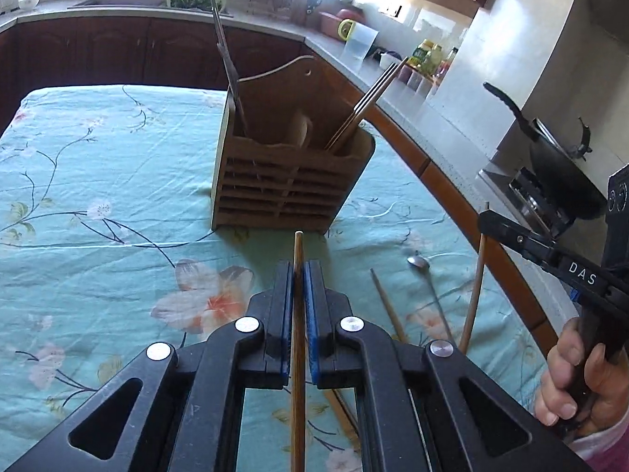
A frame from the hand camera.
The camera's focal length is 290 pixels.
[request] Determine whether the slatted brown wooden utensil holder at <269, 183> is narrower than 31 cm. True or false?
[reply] True.
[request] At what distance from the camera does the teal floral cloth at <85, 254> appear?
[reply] The teal floral cloth at <85, 254> sits about 22.8 cm away.
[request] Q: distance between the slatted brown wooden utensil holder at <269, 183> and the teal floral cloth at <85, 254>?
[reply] Around 21.0 cm.
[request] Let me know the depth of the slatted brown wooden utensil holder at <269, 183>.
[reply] Estimated at 29.8 cm.
